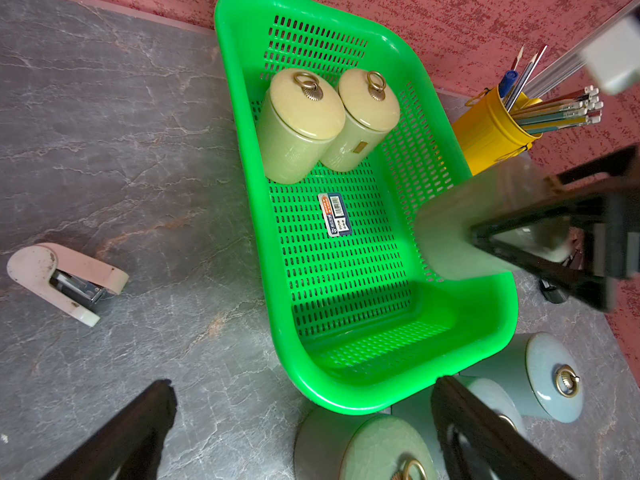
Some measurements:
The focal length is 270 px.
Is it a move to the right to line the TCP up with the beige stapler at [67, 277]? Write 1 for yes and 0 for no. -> 0
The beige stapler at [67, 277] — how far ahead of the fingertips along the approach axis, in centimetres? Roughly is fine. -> That'd be 10 centimetres.
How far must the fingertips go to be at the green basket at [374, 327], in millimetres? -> Approximately 232 millimetres.
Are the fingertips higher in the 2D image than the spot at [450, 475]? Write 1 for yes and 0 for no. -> 1.
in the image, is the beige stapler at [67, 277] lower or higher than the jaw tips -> In the image, the beige stapler at [67, 277] appears higher than the jaw tips.
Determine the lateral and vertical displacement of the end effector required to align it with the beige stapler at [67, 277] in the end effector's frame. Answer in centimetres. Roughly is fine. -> It's 18 centimetres left and 3 centimetres down.
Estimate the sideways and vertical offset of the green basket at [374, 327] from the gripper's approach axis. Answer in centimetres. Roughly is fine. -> The gripper should go 8 centimetres right and 14 centimetres down.
